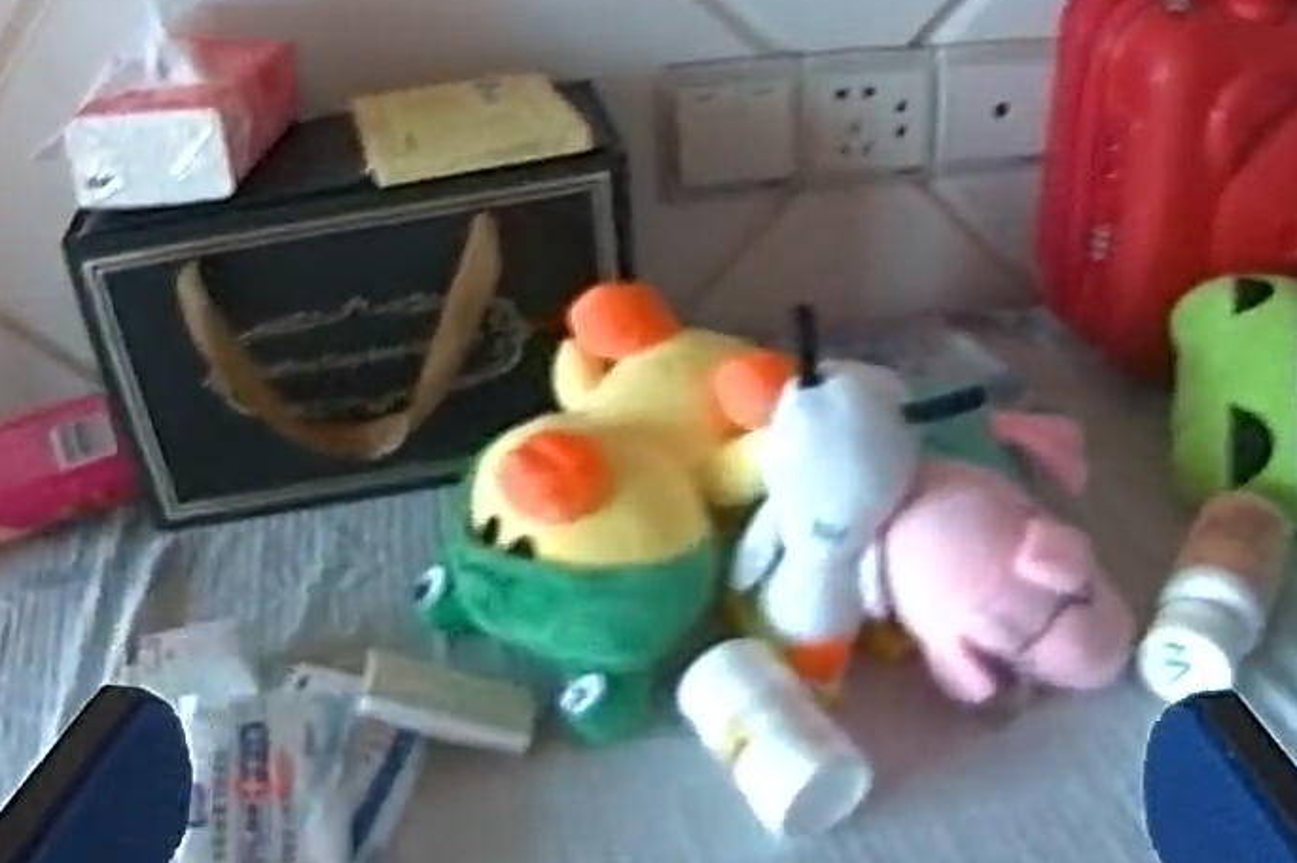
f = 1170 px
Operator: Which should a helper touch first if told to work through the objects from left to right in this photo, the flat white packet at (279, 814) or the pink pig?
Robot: the flat white packet
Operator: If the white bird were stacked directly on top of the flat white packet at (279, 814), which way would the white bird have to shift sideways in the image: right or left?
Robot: left
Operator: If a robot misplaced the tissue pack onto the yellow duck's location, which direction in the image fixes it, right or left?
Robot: left
